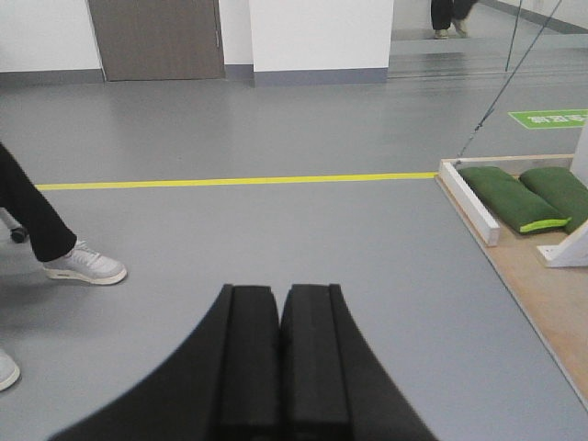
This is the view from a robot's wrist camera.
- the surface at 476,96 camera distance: 294 centimeters.
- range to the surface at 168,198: 197 centimeters.
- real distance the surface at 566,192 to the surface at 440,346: 90 centimeters.
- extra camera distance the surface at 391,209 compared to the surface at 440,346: 59 centimeters.
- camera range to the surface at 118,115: 291 centimeters.
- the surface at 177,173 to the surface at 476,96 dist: 198 centimeters.
